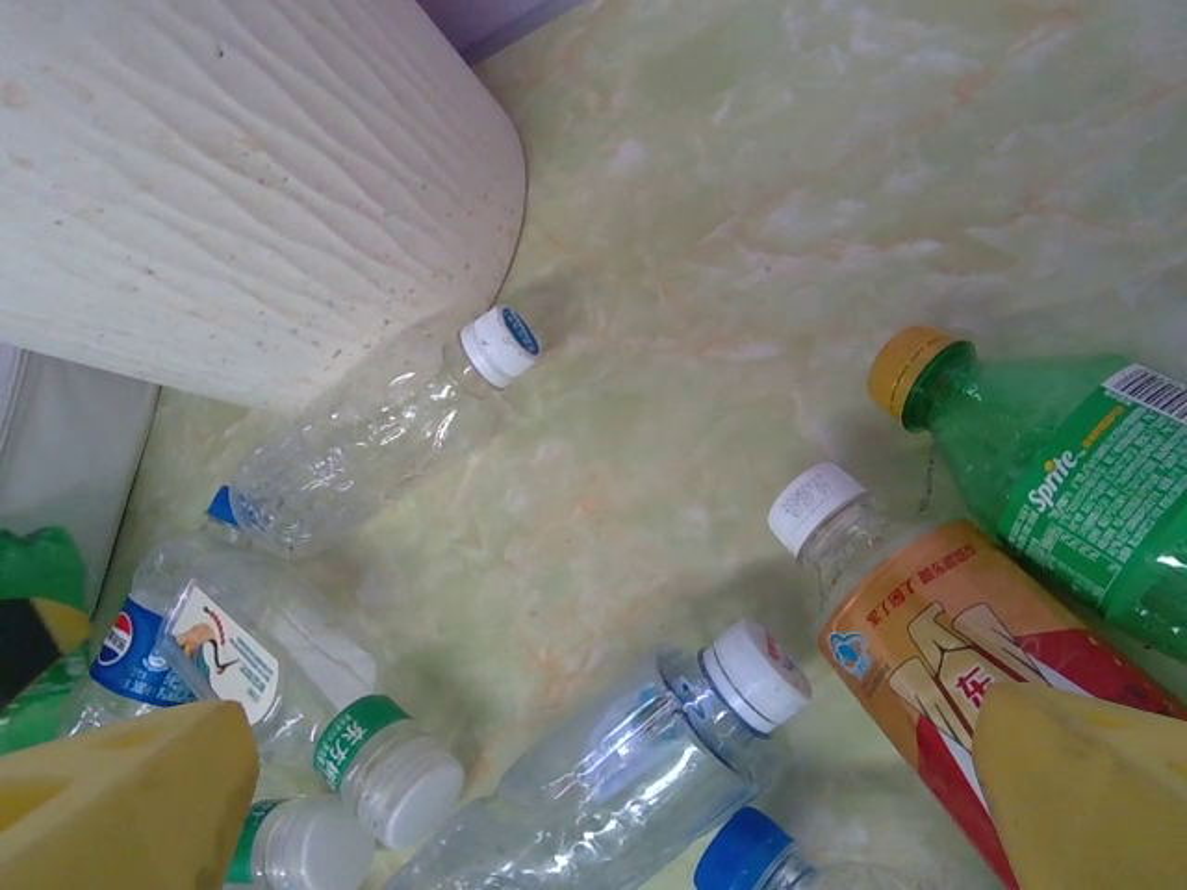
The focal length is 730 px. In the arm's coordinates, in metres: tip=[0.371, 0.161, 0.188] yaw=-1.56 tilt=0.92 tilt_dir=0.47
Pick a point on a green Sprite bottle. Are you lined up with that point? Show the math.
Green Sprite bottle: pixel (1065, 449)
Spot straight below the gripper: (857, 717)
Error right in the image ≈ 0.064 m
Error up in the image ≈ 0.060 m
Image right, in the arm's axes = (cos(yaw), sin(yaw)) = (cos(-1.56), sin(-1.56)) = (0.011, -1.000)
Image up, in the arm's axes = (-sin(yaw), cos(yaw)) = (1.000, 0.011)
Move = error right · image right + error up · image up = 0.064 · (0.011, -1.000) + 0.060 · (1.000, 0.011) = (0.061, -0.063) m
New position = tip + move = (0.371, 0.161) + (0.061, -0.063) = (0.432, 0.098) m
Length of the move = √(0.061² + (-0.063)²) = 0.088 m
Lined up (within 0.02 m)? 0.088 ≥ 0.02, so no
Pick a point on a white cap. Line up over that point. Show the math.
White cap: pixel (752, 668)
Spot straight below the gripper: (857, 717)
Error right in the image ≈ -0.028 m
Error up in the image ≈ 0.014 m
Image right, in the arm's axes = (cos(yaw), sin(yaw)) = (cos(-1.56), sin(-1.56)) = (0.011, -1.000)
Image up, in the arm's axes = (-sin(yaw), cos(yaw)) = (1.000, 0.011)
Move = error right · image right + error up · image up = -0.028 · (0.011, -1.000) + 0.014 · (1.000, 0.011) = (0.014, 0.028) m
New position = tip + move = (0.371, 0.161) + (0.014, 0.028) = (0.385, 0.189) m
Length of the move = √(0.014² + 0.028²) = 0.031 m
Lined up to begin with (within 0.02 m)? 0.031 ≥ 0.02, so no
